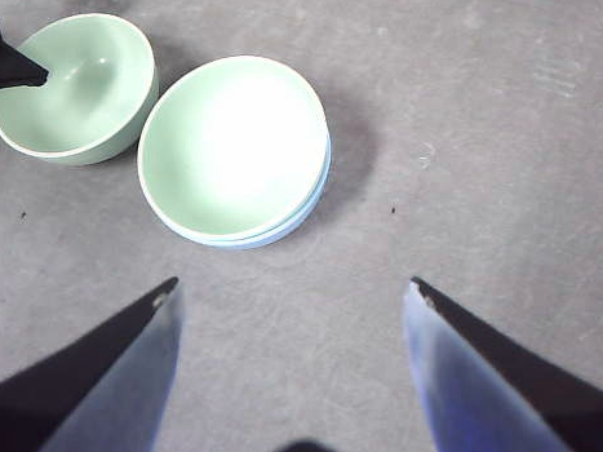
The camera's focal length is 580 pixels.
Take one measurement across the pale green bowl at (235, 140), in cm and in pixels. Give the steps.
Real span ≈ 13.4 cm
Opposite edges: (142, 185), (323, 112)
Span in pixels = sqrt((323 - 142)^2 + (185 - 112)^2) = 195 px
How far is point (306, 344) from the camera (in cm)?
39.8
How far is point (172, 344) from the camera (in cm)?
11.9
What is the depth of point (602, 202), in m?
0.406
